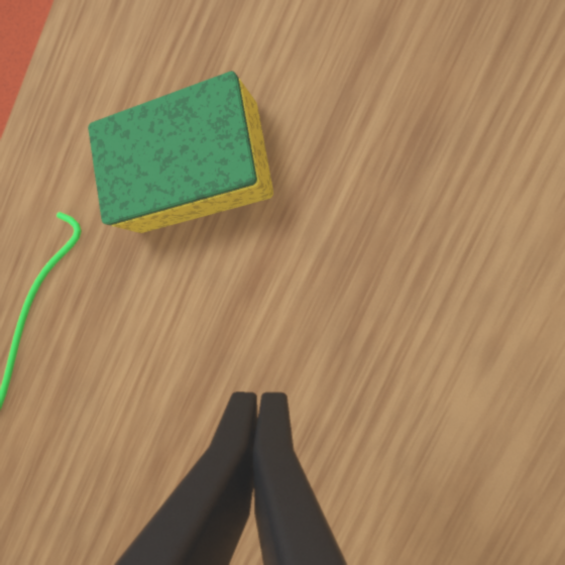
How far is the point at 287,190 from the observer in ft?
0.824

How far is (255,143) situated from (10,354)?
9.54 inches

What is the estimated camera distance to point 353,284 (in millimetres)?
238

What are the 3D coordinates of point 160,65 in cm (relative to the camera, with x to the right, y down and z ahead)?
(-8.5, -15.2, 27.9)

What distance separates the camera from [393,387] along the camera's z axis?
230 mm

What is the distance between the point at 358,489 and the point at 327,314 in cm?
10.3

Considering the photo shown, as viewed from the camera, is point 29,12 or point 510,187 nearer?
point 510,187

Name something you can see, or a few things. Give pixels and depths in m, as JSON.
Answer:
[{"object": "sponge", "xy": [181, 156], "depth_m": 0.230}]

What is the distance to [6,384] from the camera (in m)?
0.303

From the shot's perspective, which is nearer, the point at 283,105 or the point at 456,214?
the point at 456,214

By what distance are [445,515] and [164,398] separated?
18.3cm

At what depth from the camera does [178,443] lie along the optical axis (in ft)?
0.872

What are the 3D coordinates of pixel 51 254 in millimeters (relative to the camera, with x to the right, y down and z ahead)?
(-173, -21, 300)

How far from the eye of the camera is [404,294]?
23.0cm

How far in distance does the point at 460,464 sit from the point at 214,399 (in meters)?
0.149

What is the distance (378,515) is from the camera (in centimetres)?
22.9

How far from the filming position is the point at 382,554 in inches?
8.98

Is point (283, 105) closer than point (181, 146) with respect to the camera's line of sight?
No
